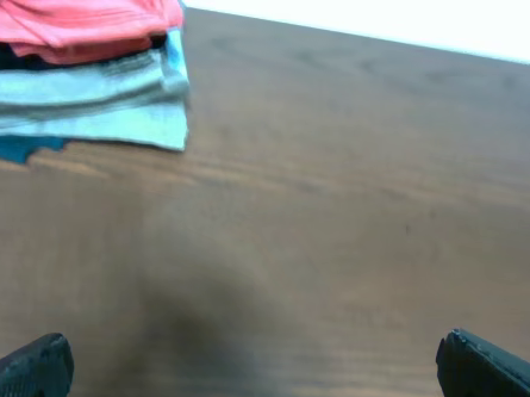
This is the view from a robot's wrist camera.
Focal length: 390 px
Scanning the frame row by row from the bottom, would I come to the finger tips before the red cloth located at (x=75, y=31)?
Yes.
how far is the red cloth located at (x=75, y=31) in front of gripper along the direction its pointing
22.5 centimetres.
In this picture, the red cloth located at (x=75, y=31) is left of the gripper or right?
Left.
